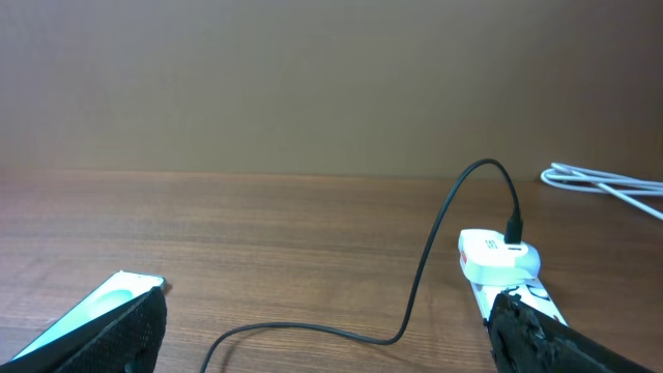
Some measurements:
1. teleop check: sideways distance from claw to the phone seen at [125, 285], in mm? Format: JSON Count right as positive.
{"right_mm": -224}
2. Along the gripper's forward direction, how far do the fingertips have left to the phone seen at [125, 285], in mm? Format: JSON
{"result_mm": 214}
